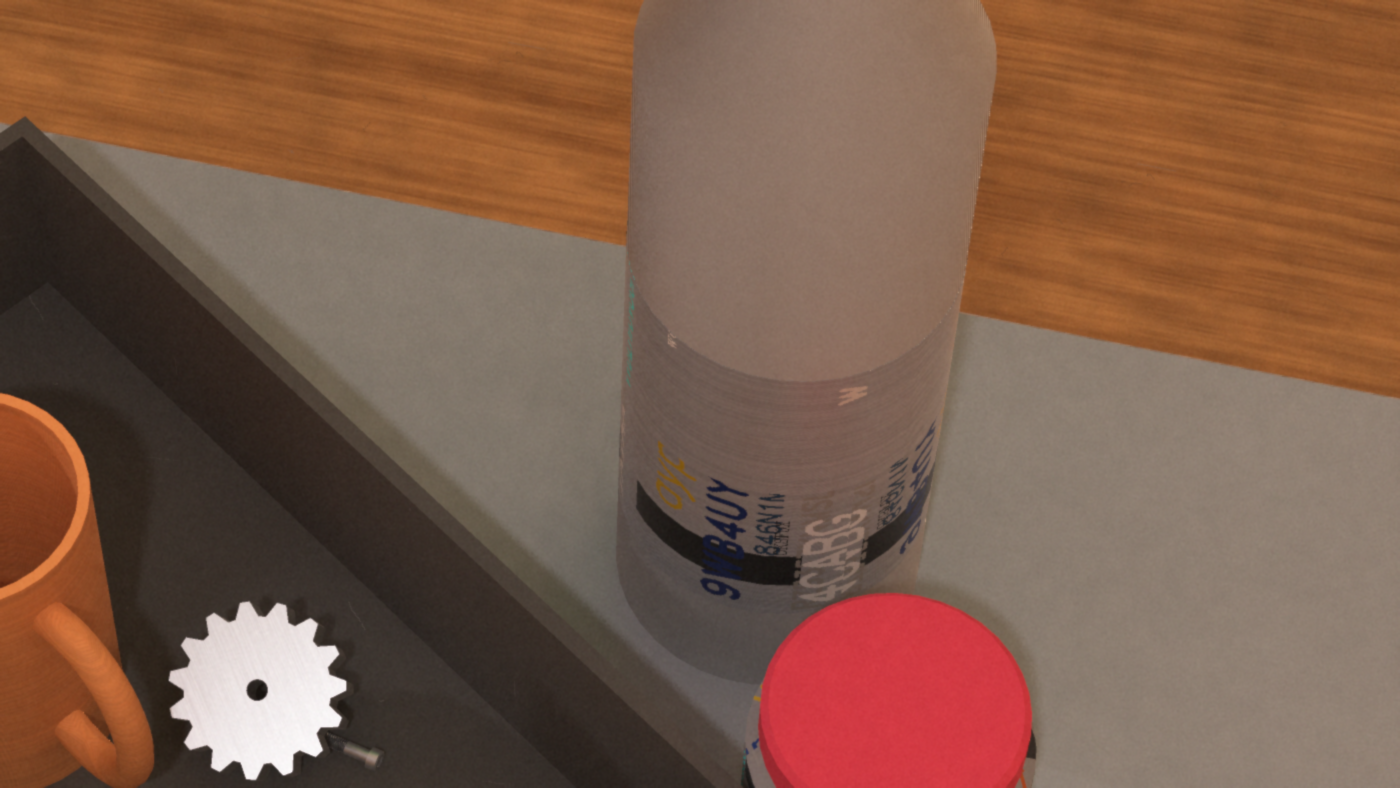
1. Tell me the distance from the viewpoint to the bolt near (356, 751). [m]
1.097 m
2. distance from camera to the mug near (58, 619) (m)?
1.020 m
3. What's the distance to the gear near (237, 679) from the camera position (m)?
1.079 m
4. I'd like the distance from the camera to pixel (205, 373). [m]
1.128 m
